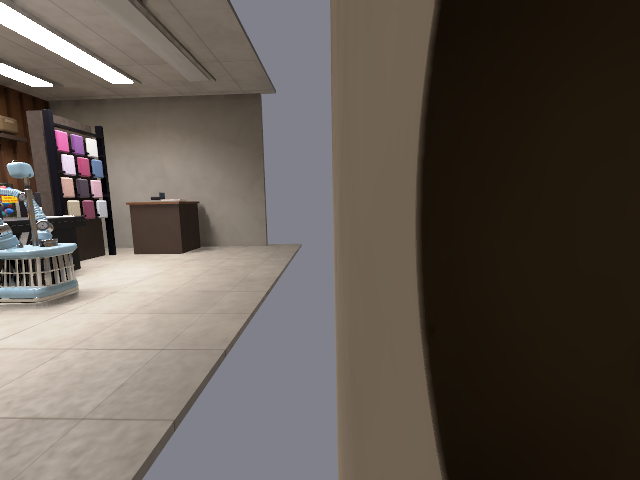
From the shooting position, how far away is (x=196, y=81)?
5060 mm

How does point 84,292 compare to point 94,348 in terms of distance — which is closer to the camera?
point 94,348

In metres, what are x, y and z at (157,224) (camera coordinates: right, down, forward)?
(-2.913, -0.278, 5.349)

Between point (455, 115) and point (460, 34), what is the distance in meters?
0.044

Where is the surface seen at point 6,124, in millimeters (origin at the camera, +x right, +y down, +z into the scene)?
(-5224, -1925, 4972)

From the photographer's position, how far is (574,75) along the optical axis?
3.63 inches

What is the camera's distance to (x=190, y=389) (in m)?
1.454

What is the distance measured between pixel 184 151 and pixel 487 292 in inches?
265.38

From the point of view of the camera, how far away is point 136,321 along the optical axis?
2314 mm

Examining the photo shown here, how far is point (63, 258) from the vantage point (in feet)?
9.550

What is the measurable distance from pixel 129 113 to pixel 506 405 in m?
7.460

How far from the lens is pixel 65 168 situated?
4428mm

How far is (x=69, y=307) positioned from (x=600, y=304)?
11.532 feet

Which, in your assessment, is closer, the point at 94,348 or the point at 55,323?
the point at 94,348

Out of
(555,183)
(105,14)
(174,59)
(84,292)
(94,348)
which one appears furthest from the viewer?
(174,59)

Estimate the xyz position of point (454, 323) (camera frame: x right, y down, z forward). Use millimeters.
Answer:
(84, 52, 187)

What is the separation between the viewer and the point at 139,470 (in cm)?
102.4

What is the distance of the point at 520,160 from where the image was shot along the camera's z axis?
11.9cm

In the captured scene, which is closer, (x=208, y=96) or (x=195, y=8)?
(x=195, y=8)

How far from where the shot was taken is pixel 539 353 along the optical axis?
110 millimetres

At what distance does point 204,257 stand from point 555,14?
17.408 feet

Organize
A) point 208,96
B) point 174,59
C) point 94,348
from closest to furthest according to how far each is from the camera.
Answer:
point 94,348
point 174,59
point 208,96

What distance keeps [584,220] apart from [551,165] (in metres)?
0.024
